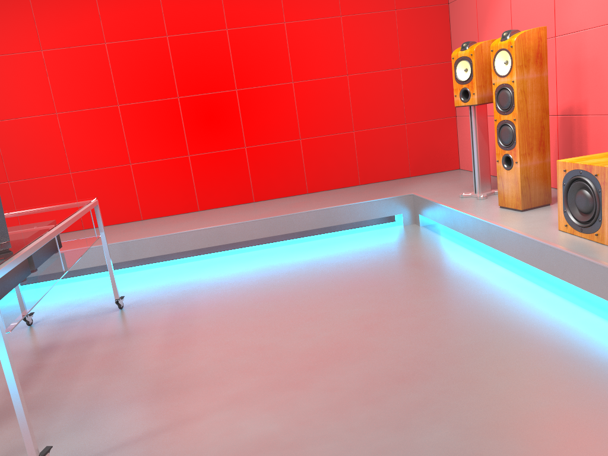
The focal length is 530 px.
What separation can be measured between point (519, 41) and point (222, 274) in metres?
2.32

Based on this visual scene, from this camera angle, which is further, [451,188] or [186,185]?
[186,185]

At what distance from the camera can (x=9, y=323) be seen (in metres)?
1.71

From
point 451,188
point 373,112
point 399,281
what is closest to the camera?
point 399,281

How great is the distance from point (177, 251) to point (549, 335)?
2.67m

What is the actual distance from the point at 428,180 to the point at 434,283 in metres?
1.95

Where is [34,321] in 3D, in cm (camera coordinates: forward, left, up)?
(317, 162, -56)

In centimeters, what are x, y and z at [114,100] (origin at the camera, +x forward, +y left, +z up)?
(442, 159, 107)

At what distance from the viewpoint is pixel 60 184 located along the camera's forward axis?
4475mm

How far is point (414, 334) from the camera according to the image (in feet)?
7.61

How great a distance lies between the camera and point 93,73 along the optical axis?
4347mm

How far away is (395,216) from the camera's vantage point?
4.38m

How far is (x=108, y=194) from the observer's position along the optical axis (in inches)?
180

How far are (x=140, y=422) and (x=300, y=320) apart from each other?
957 mm

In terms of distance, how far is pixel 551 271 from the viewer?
8.21 ft

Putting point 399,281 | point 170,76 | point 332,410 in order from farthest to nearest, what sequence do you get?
point 170,76
point 399,281
point 332,410

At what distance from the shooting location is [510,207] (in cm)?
323

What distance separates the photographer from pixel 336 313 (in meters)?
2.66

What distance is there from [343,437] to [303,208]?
104 inches

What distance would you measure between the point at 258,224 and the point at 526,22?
2.38m

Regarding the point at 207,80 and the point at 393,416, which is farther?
the point at 207,80

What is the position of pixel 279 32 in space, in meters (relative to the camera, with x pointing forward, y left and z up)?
(4.53, 0.21, 1.68)

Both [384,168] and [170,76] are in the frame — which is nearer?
[170,76]
